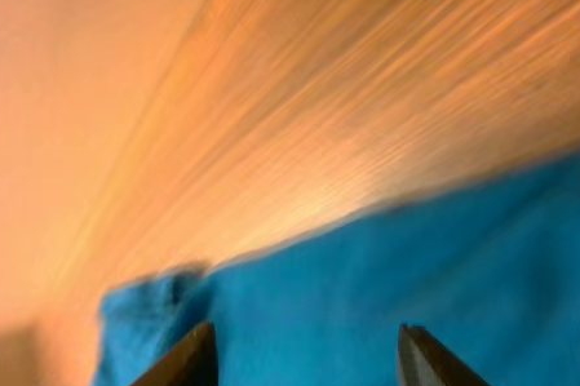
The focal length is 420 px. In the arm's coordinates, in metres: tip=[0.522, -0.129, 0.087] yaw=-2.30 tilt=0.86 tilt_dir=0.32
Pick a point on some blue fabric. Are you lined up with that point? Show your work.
Blue fabric: at (558, 267)
Going straight down, the gripper lands at: (485, 276)
Offset right in the picture ≈ 0.025 m
Offset up in the picture ≈ 0.008 m
Picture right, in the arm's axes = (cos(yaw), sin(yaw)) = (cos(-2.30), sin(-2.30)) = (-0.666, -0.746)
Picture up, in the arm's axes = (-sin(yaw), cos(yaw)) = (0.746, -0.666)
Move = offset right × picture right + offset up × picture up = 0.025 × (-0.666, -0.746) + 0.008 × (0.746, -0.666) = (-0.011, -0.024) m
Goal = tip + move = (0.522, -0.129) + (-0.011, -0.024) = (0.511, -0.153) m
Length of the move = √((-0.011)² + (-0.024)²) = 0.026 m
Lined up (within 0.02 m)? 0.026 ≥ 0.02, so no
